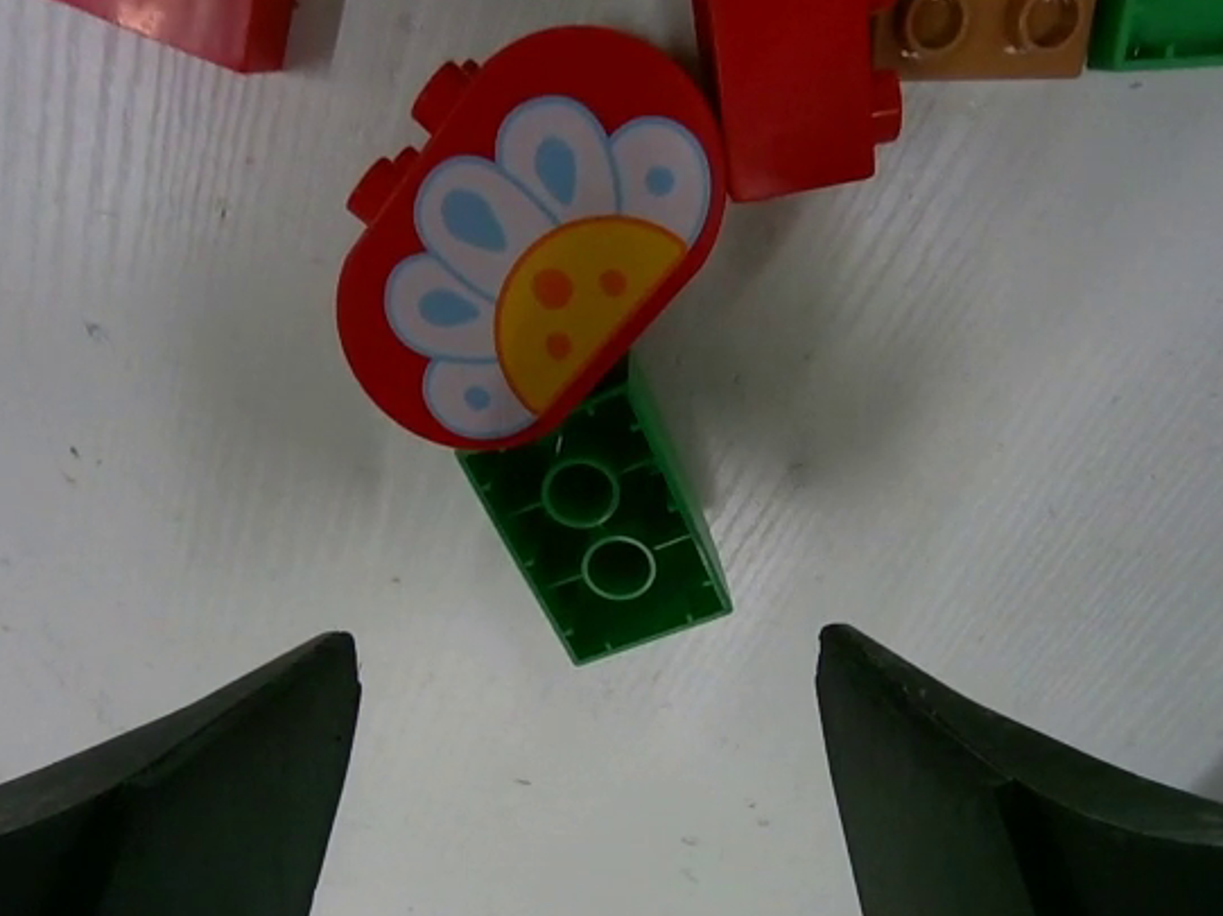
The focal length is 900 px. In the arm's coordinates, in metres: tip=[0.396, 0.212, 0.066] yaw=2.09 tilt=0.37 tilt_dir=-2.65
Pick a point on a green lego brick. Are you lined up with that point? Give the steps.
Green lego brick: at (591, 505)
Spot straight below the gripper: (587, 598)
Offset right in the picture ~ 0.001 m
Offset up in the picture ~ 0.019 m
Picture right, in the arm's axes = (cos(yaw), sin(yaw)) = (cos(2.09), sin(2.09)) = (-0.496, 0.868)
Picture up, in the arm's axes = (-sin(yaw), cos(yaw)) = (-0.868, -0.496)
Move = offset right * picture right + offset up * picture up = 0.001 * (-0.496, 0.868) + 0.019 * (-0.868, -0.496) = (-0.017, -0.009) m
New position = tip + move = (0.396, 0.212) + (-0.017, -0.009) = (0.379, 0.203) m
Length of the move = sqrt((-0.017)**2 + (-0.009)**2) = 0.019 m
Lined up (within 0.02 m)? 0.019 < 0.02, so yes
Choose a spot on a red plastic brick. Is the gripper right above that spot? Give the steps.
Red plastic brick: at (805, 107)
Spot straight below the gripper: (587, 598)
Offset right in the picture ~ 0.031 m
Offset up in the picture ~ 0.082 m
Picture right, in the arm's axes = (cos(yaw), sin(yaw)) = (cos(2.09), sin(2.09)) = (-0.496, 0.868)
Picture up, in the arm's axes = (-sin(yaw), cos(yaw)) = (-0.868, -0.496)
Move = offset right * picture right + offset up * picture up = 0.031 * (-0.496, 0.868) + 0.082 * (-0.868, -0.496) = (-0.087, -0.014) m
New position = tip + move = (0.396, 0.212) + (-0.087, -0.014) = (0.309, 0.198) m
Length of the move = sqrt((-0.087)**2 + (-0.014)**2) = 0.088 m
Lined up (within 0.02 m)? 0.088 >= 0.02, so no
